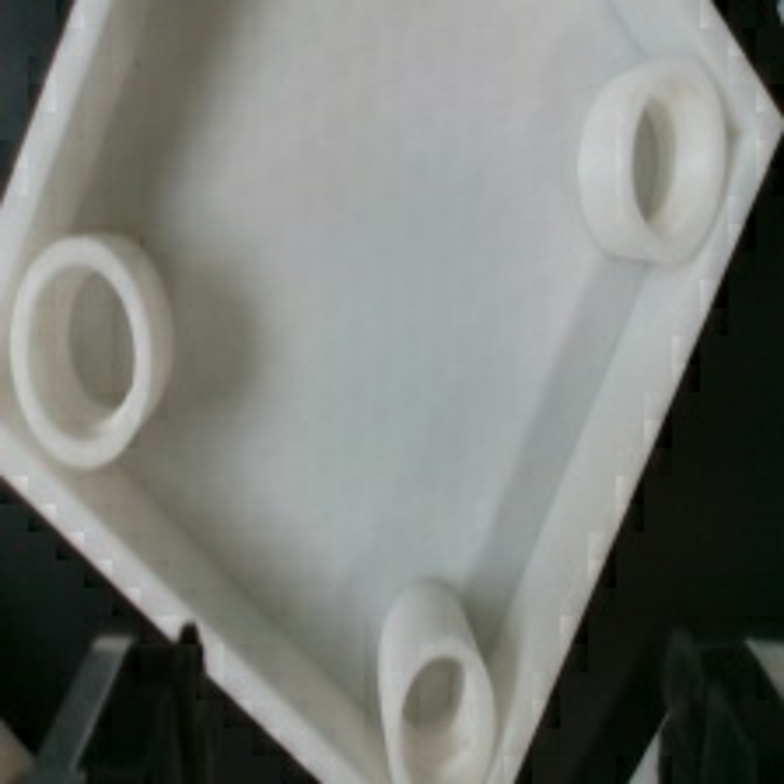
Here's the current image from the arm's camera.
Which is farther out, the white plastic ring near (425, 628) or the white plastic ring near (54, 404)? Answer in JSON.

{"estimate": "white plastic ring near (425, 628)"}

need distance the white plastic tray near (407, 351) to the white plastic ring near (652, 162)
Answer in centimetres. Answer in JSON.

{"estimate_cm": 8.7}

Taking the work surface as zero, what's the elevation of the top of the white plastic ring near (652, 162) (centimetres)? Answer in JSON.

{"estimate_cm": 2.8}

